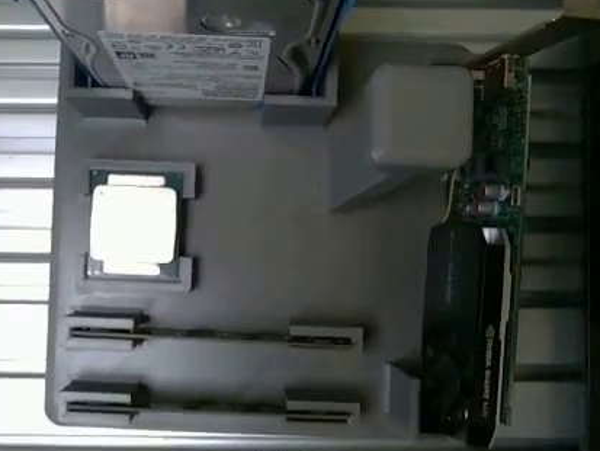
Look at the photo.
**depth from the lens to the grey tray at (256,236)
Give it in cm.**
About 29.6 cm

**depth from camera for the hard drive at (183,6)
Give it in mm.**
About 181 mm

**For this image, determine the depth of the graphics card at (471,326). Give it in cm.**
About 23.4 cm

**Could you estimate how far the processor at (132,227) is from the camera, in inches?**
About 10.9 in

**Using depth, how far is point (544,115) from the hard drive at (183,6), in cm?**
About 22.0 cm

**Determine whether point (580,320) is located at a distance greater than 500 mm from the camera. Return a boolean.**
False

